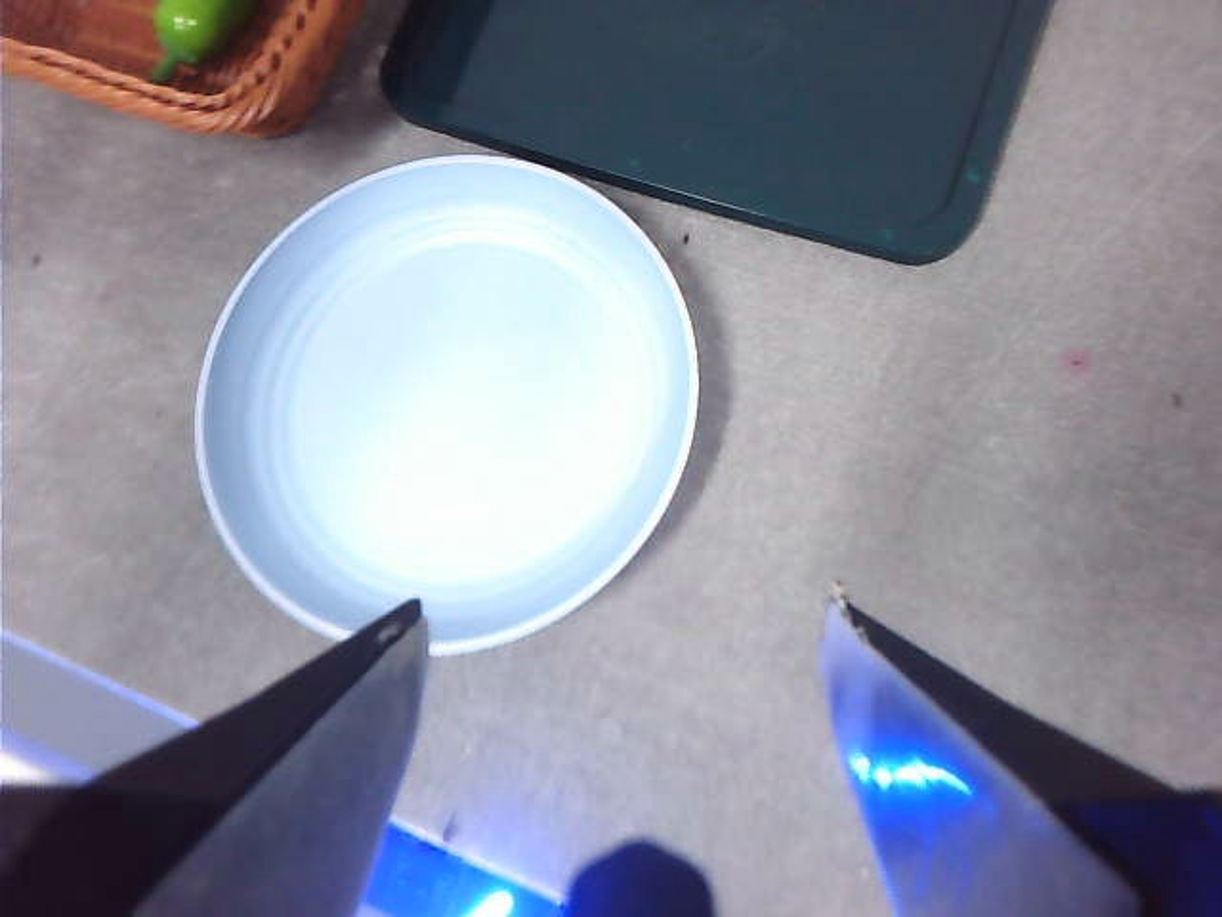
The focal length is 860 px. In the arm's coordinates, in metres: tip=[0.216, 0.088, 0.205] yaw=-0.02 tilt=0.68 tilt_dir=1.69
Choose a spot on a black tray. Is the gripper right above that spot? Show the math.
Black tray: at (842, 123)
Going straight down, the gripper lands at: (678, 679)
Offset right in the picture ≈ 0.070 m
Offset up in the picture ≈ 0.223 m
Picture right, in the arm's axes = (cos(yaw), sin(yaw)) = (cos(-0.02), sin(-0.02)) = (1.000, -0.020)
Picture up, in the arm's axes = (-sin(yaw), cos(yaw)) = (0.020, 1.000)
Move = offset right · picture right + offset up · picture up = 0.070 · (1.000, -0.020) + 0.223 · (0.020, 1.000) = (0.074, 0.222) m
New position = tip + move = (0.216, 0.088) + (0.074, 0.222) = (0.290, 0.310) m
Distance to move = √(0.074² + 0.222²) = 0.234 m
Lined up (within 0.02 m)? 0.234 ≥ 0.02, so no
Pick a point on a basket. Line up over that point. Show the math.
Basket: at (243, 90)
Going straight down, the gripper lands at: (678, 679)
Offset right in the picture ≈ -0.161 m
Offset up in the picture ≈ 0.212 m
Picture right, in the arm's axes = (cos(yaw), sin(yaw)) = (cos(-0.02), sin(-0.02)) = (1.000, -0.020)
Picture up, in the arm's axes = (-sin(yaw), cos(yaw)) = (0.020, 1.000)
Move = offset right · picture right + offset up · picture up = -0.161 · (1.000, -0.020) + 0.212 · (0.020, 1.000) = (-0.157, 0.215) m
New position = tip + move = (0.216, 0.088) + (-0.157, 0.215) = (0.059, 0.303) m
Distance to move = √((-0.157)² + 0.215²) = 0.266 m
Lined up to begin with (within 0.02 m)? 0.266 ≥ 0.02, so no
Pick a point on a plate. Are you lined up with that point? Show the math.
Plate: at (447, 400)
Going straight down, the gripper lands at: (678, 679)
Offset right in the picture ≈ -0.095 m
Offset up in the picture ≈ 0.111 m
Picture right, in the arm's axes = (cos(yaw), sin(yaw)) = (cos(-0.02), sin(-0.02)) = (1.000, -0.020)
Picture up, in the arm's axes = (-sin(yaw), cos(yaw)) = (0.020, 1.000)
Move = offset right · picture right + offset up · picture up = -0.095 · (1.000, -0.020) + 0.111 · (0.020, 1.000) = (-0.093, 0.113) m
New position = tip + move = (0.216, 0.088) + (-0.093, 0.113) = (0.123, 0.201) m
Distance to move = √((-0.093)² + 0.113²) = 0.146 m
Lined up (within 0.02 m)? 0.146 ≥ 0.02, so no
